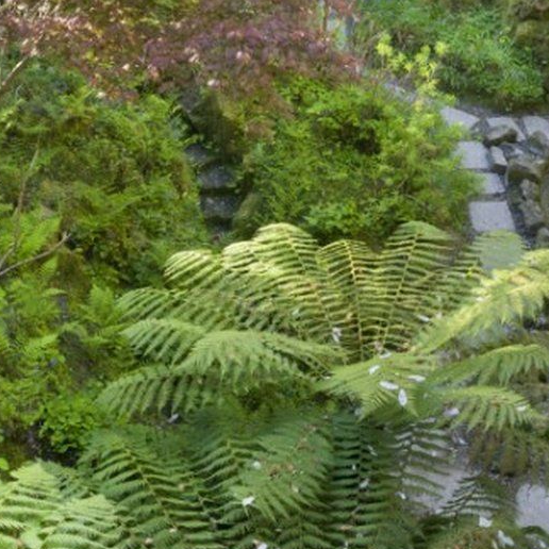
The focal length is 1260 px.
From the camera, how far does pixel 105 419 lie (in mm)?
5056

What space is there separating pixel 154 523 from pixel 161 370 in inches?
25.6

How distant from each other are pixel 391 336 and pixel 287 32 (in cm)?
148

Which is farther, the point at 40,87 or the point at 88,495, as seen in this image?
the point at 40,87

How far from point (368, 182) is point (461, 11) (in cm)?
338

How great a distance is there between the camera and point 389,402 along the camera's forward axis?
4594 millimetres

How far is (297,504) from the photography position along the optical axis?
4371 mm

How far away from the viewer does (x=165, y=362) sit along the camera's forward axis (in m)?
5.40

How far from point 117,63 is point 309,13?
937mm

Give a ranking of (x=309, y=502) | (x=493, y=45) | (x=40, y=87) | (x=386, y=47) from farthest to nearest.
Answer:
1. (x=493, y=45)
2. (x=386, y=47)
3. (x=40, y=87)
4. (x=309, y=502)

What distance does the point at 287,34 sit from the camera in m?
5.61

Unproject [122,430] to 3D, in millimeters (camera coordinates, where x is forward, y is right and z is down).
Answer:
(4730, -564, 578)

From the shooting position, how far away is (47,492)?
391cm

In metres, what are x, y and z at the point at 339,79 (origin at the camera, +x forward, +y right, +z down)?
(6.20, 0.33, -0.97)

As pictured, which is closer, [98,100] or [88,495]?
[88,495]

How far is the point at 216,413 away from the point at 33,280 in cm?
122

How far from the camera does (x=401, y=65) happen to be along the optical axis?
9388mm

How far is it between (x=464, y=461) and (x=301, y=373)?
1861mm

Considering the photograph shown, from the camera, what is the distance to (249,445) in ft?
15.1

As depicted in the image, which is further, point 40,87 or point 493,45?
point 493,45

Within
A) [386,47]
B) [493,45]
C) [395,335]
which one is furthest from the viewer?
[493,45]

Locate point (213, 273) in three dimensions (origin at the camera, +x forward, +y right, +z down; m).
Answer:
(5.34, -0.26, 0.00)

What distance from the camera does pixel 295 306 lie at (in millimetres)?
5175
